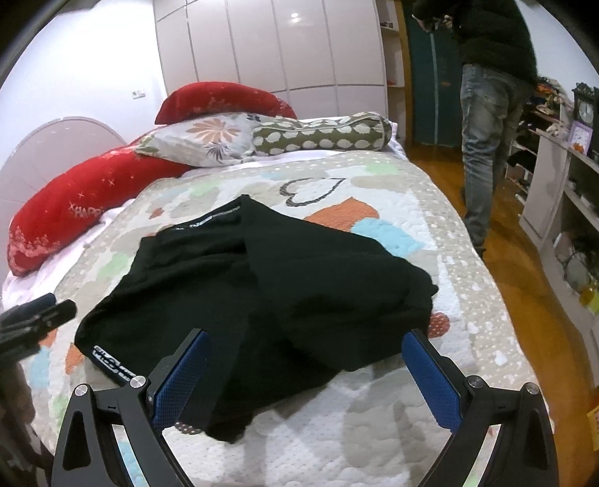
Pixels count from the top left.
Please tell me the depth of the point at (462, 195) as seen from the camera. Answer in metres. Round it. Format: JSON

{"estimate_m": 1.46}

Distance from the point at (319, 328) to the point at (418, 125)? Answer in metres. Round it. Format: JSON

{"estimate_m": 3.07}

Please tell me the depth of the point at (319, 328) as seen from the camera. Answer in metres. Round it. Format: JSON

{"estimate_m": 0.15}

Find the depth of the point at (295, 305). Answer in metres. Round it. Format: JSON

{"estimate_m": 0.15}

What's the camera's distance to the point at (300, 154)? Answer in metres. Round it. Format: JSON

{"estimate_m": 0.66}

Please give distance of the point at (295, 305) from the point at (300, 154). Answer in metres. Round it. Format: JSON

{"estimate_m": 0.59}

